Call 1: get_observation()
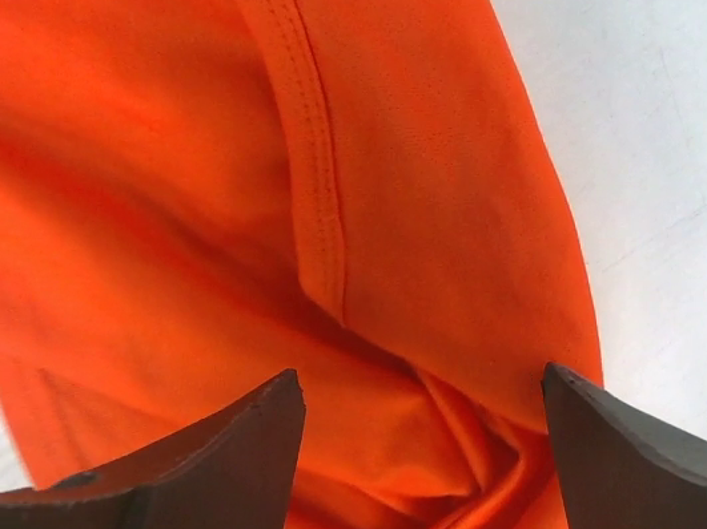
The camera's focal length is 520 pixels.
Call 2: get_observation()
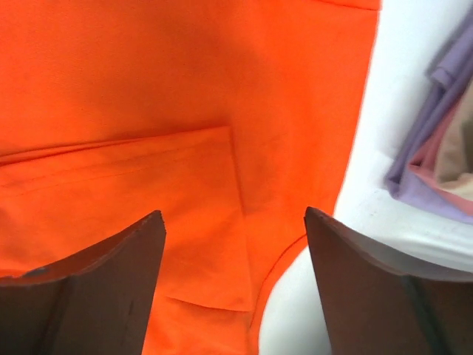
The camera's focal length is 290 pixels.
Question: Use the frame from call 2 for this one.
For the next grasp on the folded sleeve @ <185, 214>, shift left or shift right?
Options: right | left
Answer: left

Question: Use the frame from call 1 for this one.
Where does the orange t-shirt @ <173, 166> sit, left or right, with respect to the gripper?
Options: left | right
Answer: left

